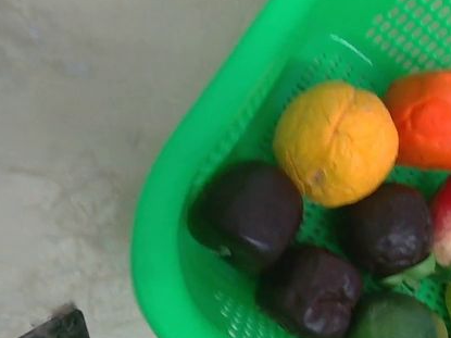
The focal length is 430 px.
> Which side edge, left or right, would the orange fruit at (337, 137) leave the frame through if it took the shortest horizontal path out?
right
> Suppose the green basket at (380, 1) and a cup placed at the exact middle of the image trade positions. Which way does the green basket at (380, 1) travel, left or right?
left
